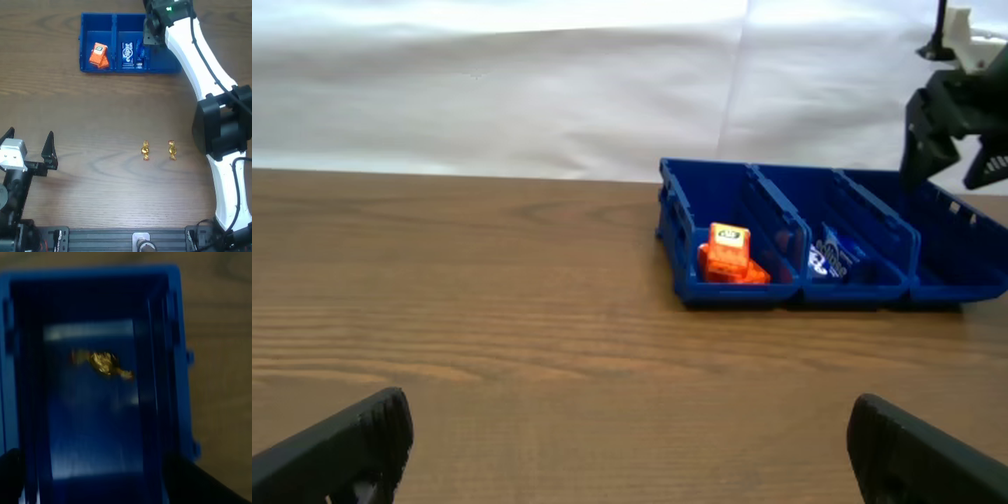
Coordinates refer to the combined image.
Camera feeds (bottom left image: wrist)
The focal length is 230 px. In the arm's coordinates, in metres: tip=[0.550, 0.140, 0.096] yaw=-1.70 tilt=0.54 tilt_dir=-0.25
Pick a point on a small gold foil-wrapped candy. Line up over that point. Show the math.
Small gold foil-wrapped candy: pixel (101, 362)
Spot straight below the gripper: (89, 420)
Gap right in the image ~ 0.010 m
Gap up in the image ~ 0.050 m
Image right, in the arm's axes = (cos(yaw), sin(yaw)) = (cos(-1.70), sin(-1.70)) = (-0.129, -0.992)
Image up, in the arm's axes = (-sin(yaw), cos(yaw)) = (0.992, -0.129)
Move = gap right * image right + gap up * image up = 0.010 * (-0.129, -0.992) + 0.050 * (0.992, -0.129) = (0.048, -0.016) m
Goal = tip + move = (0.550, 0.140) + (0.048, -0.016) = (0.598, 0.124) m
Length of the move = sqrt(0.048**2 + (-0.016)**2) = 0.051 m
Lined up before the move (within 0.02 m)? 0.051 >= 0.02, so no
